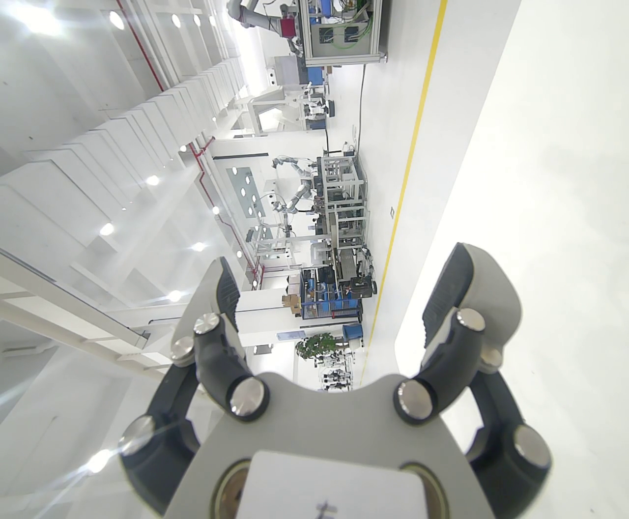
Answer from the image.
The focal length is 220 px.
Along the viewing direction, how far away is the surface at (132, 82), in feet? 9.0 feet
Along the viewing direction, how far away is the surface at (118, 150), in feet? 8.5 feet
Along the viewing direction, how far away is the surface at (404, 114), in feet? 7.5 feet
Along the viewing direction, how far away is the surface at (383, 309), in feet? 12.2 feet
